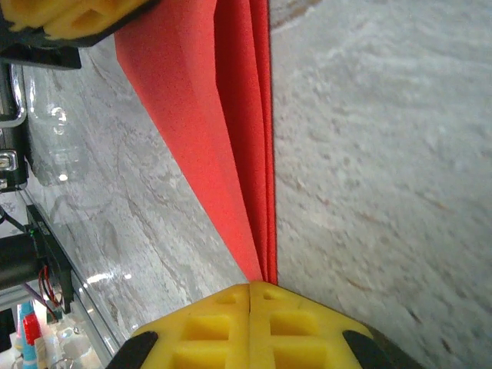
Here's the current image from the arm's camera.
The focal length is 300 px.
How far forward, along the gripper's axis, is the red paper sheet at column 231, row 115 from the tips of the jaws? -> About 2.2 cm.
With depth held fixed, what translation aligns the gripper with the red paper sheet at column 231, row 115? -> Left: 0.6 cm / up: 5.2 cm.
